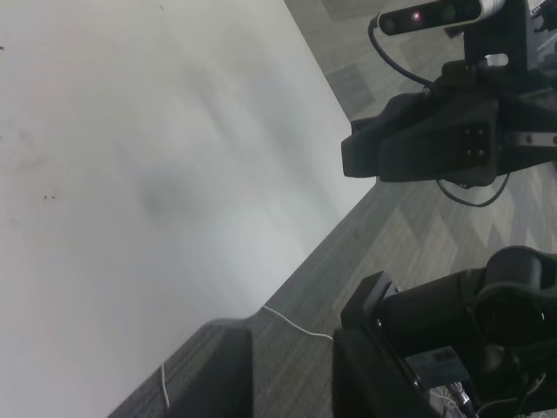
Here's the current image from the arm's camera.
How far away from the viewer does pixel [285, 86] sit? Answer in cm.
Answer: 52.5 cm
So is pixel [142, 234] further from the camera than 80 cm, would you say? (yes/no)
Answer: No
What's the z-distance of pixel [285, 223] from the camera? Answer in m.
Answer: 0.456 m
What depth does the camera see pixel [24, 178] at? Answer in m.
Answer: 0.294 m
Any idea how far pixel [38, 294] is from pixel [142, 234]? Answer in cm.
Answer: 7.6 cm
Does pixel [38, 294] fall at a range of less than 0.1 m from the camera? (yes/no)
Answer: No
